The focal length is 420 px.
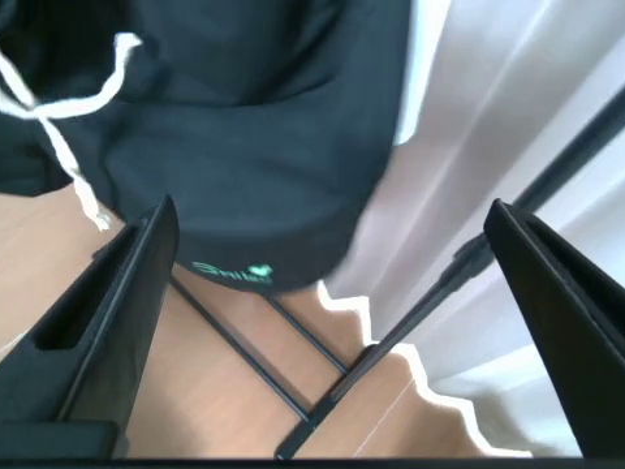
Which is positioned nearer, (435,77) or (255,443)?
(435,77)

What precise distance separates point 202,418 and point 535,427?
783 millimetres

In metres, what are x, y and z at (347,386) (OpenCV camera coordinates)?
(0.079, 0.347, 0.962)

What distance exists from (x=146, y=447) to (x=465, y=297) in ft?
2.718

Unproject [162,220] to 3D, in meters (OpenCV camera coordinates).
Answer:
(-0.044, -0.004, 0.123)

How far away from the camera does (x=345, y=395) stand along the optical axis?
1.143 m

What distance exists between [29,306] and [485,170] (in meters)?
1.192

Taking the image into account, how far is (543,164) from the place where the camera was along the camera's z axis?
20.65 inches

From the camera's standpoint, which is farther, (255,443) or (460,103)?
(255,443)

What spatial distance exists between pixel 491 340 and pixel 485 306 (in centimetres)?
7.0

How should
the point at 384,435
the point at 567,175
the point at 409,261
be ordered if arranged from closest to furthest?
the point at 567,175 < the point at 409,261 < the point at 384,435

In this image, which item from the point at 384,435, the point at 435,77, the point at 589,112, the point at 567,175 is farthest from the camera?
the point at 384,435

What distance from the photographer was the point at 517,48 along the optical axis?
0.561 m

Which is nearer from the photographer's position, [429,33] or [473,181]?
[429,33]

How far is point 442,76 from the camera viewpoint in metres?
0.595

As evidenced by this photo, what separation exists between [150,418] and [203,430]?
0.445ft

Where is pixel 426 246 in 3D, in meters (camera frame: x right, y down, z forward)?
(0.225, 0.024, 0.837)

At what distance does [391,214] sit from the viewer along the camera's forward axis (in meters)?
0.892

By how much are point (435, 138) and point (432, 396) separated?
78.7 cm

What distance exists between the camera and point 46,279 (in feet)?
3.860

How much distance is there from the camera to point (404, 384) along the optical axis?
1194mm

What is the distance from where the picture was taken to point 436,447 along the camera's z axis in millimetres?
1119

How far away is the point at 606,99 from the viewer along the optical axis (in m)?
0.428
